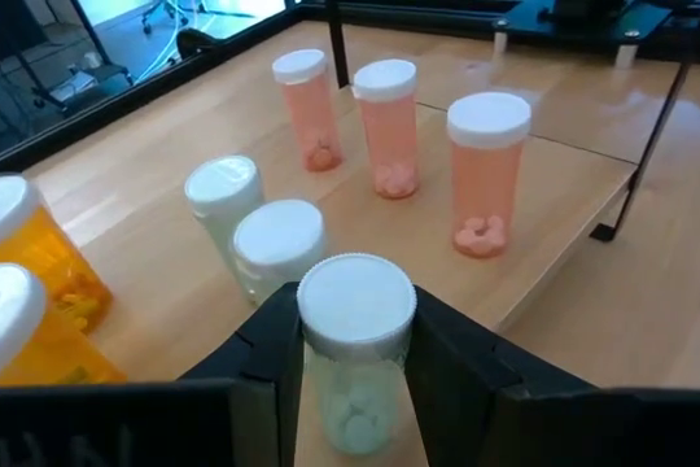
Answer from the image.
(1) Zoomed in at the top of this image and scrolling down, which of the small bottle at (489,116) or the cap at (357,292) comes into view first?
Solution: The small bottle
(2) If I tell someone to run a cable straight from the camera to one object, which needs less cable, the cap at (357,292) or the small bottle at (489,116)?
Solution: The cap
